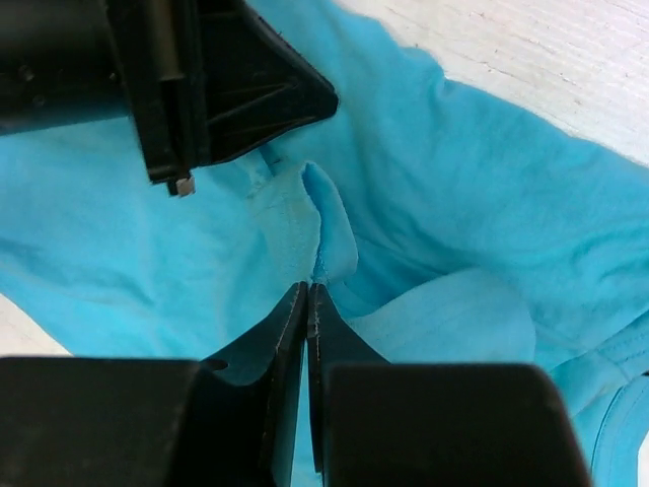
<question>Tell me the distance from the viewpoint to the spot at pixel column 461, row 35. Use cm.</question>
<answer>I'd estimate 20.0 cm.</answer>
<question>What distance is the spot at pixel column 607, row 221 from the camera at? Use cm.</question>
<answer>Looks like 18.8 cm.</answer>
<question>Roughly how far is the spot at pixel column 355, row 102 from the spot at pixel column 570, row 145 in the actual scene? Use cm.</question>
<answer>Estimated: 10.9 cm.</answer>
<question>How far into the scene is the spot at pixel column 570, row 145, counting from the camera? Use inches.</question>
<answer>Approximately 7.5 in.</answer>
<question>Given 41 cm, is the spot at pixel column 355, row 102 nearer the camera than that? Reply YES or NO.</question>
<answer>YES</answer>
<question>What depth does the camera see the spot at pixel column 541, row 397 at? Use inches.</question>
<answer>I'd estimate 1.3 in.</answer>
